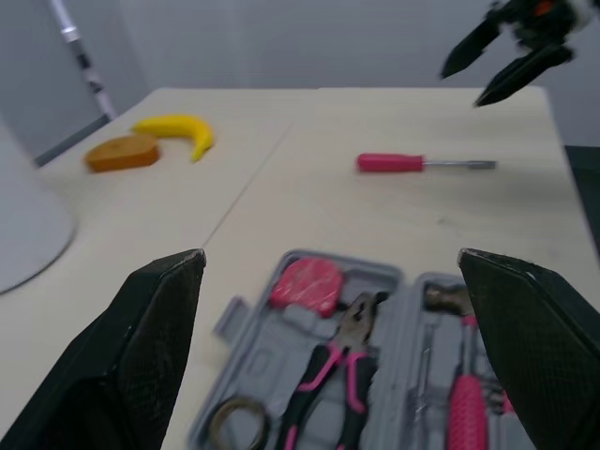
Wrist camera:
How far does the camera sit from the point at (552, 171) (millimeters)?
about 432 millimeters
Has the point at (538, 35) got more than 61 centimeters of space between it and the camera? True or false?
false
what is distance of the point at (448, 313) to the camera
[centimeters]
about 29.6 centimeters
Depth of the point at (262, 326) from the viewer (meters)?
about 0.309 meters
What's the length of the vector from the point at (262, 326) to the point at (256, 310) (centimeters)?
about 1.5 centimeters
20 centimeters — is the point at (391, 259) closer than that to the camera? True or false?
false
